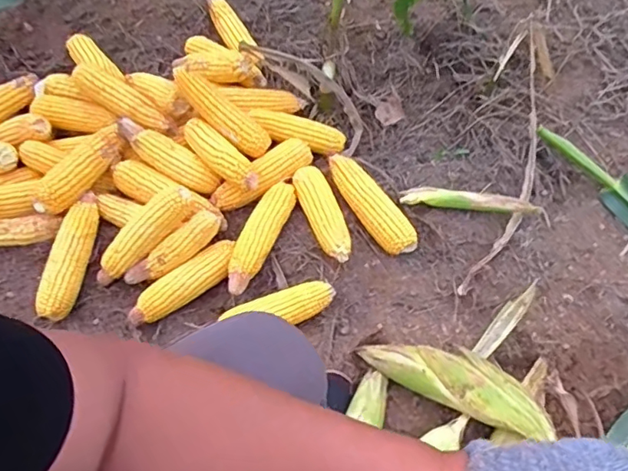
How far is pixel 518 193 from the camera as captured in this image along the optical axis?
0.933 m

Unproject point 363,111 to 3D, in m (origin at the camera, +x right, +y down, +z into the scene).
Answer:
(0.099, -0.248, 1.091)

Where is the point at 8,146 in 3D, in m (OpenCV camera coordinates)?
(-0.536, -0.157, 0.960)

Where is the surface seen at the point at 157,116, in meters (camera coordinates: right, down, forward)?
(-0.289, -0.220, 1.012)

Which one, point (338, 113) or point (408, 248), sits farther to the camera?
point (338, 113)

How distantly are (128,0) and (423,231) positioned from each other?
0.820 m

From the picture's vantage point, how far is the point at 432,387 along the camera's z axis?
748 mm

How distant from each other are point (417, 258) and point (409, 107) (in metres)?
0.342

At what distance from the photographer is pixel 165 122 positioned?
1.002 m

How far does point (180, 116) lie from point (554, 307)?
2.393 feet

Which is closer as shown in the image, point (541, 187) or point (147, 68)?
point (541, 187)

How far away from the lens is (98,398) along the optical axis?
0.979 feet

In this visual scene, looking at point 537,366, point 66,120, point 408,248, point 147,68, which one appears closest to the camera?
point 537,366

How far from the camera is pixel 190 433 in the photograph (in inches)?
12.20

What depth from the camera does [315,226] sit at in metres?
0.916

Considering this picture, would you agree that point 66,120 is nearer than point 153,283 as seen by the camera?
No

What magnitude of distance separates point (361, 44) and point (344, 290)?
55.4 centimetres

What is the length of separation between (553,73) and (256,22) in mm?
625

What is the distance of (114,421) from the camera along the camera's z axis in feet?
1.000

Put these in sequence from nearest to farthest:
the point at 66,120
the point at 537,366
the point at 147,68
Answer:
the point at 537,366
the point at 66,120
the point at 147,68

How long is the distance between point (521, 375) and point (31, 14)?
3.872ft

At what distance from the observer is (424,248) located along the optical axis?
92.9 cm

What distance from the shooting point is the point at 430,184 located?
3.196 feet
